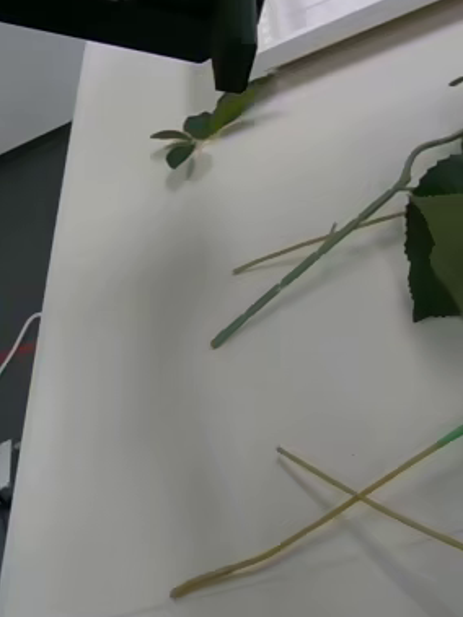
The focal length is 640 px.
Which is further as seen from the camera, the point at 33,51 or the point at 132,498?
the point at 33,51

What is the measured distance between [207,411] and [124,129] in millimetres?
421

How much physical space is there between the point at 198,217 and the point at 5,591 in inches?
12.74

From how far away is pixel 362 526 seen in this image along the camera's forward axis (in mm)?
319

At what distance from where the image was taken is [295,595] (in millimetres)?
309

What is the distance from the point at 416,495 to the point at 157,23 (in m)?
0.248

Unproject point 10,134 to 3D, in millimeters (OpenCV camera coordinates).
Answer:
(-884, -696, 2575)

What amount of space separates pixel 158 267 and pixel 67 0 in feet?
0.953

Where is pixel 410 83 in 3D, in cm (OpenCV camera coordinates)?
(15.2, -19.1, 55.5)

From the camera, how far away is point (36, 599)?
0.366 meters

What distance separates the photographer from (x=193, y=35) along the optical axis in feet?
0.862

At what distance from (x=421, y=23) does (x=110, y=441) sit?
18.72 inches

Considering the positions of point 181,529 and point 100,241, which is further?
point 100,241

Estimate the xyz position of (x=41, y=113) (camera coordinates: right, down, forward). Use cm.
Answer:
(-73.9, -76.0, 251.2)

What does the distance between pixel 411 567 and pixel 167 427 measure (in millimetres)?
178

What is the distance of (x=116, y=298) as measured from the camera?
0.524 metres

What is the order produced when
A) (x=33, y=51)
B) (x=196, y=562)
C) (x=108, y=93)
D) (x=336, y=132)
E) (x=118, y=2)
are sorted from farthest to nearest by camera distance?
(x=33, y=51) > (x=108, y=93) > (x=336, y=132) > (x=196, y=562) > (x=118, y=2)

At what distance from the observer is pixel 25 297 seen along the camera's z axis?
1936 millimetres

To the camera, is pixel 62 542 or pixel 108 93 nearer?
pixel 62 542

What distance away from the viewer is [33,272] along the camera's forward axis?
2.007 meters

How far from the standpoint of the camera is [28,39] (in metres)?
2.301

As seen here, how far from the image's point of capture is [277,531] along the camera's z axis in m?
0.336

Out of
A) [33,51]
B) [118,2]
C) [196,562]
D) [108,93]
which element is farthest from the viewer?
[33,51]
